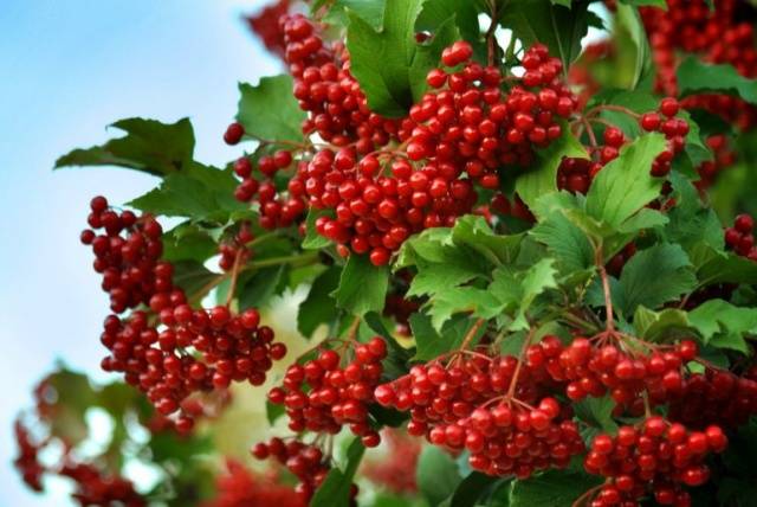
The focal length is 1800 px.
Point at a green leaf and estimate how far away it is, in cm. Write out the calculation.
Position in the image: (141, 148)
Opposite edges: (56, 161), (193, 141)
Apparent span = √((193 - 56)² + (161 - 141)²) = 138 px
Actual span ≈ 6.2 cm
Depth = focal length · actual span / apparent span = 1800 · 6.2 / 138 = 80.9 cm
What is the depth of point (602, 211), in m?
0.670
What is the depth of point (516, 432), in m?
0.658
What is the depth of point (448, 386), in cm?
66.8
